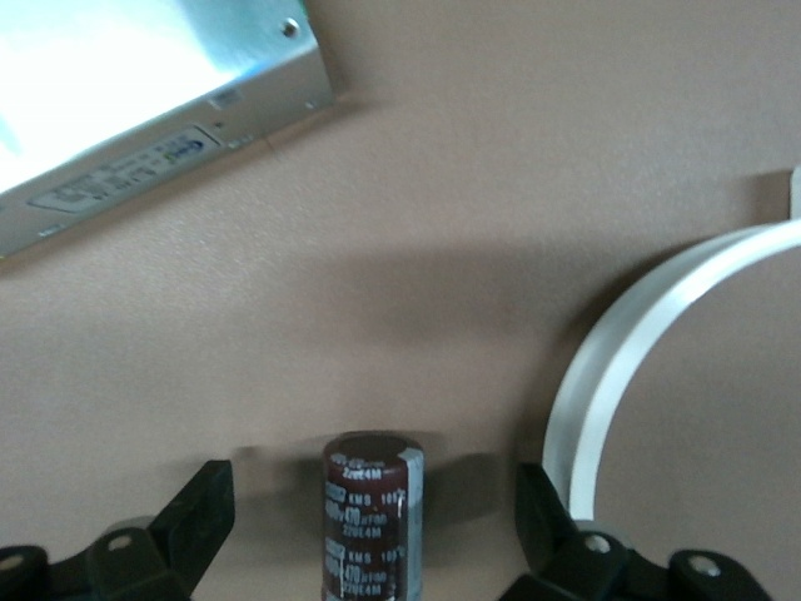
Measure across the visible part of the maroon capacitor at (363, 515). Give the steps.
Real size ≈ 2.8 cm
Opposite edges: (323, 515), (422, 517)
Apparent size = sqrt((422 - 323)^2 + (517 - 515)^2) = 99 px
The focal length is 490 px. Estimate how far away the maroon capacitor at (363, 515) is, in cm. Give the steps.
Depth = focal length * real size / apparent size = 490 * 2.8 / 99 = 13.9 cm
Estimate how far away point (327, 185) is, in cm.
15.2
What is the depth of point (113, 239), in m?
0.150
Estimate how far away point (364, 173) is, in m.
0.152
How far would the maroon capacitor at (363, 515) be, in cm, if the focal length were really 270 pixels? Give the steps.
Depth = focal length * real size / apparent size = 270 * 2.8 / 99 = 7.6 cm
